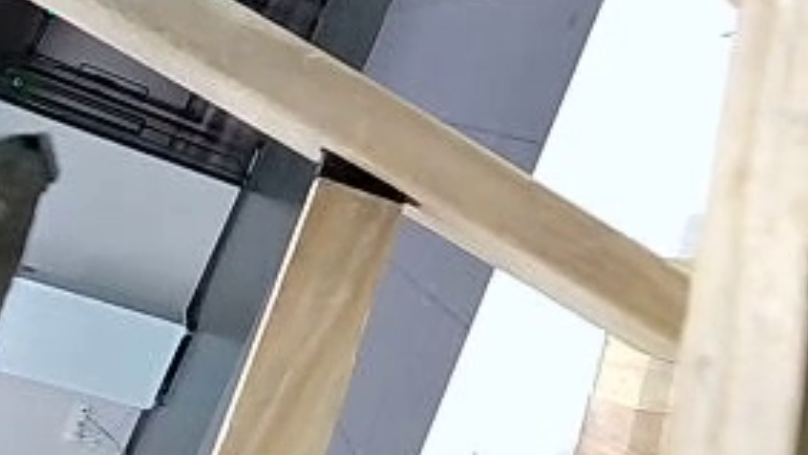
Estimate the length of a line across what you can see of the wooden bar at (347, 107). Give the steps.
Physical span ≈ 1.9 cm
Edges: (320, 154), (365, 77)
Span in pixels = √((365 - 320)² + (154 - 77)²) = 89 px
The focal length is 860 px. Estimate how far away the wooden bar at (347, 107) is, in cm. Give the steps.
Depth = focal length · physical span / span in pixels = 860 · 1.9 / 89 = 18.4 cm
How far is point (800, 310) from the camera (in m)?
0.060
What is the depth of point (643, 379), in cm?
32.7
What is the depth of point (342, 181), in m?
0.200
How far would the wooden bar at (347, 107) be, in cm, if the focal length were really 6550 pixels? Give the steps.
Depth = focal length · physical span / span in pixels = 6550 · 1.9 / 89 = 139.8 cm
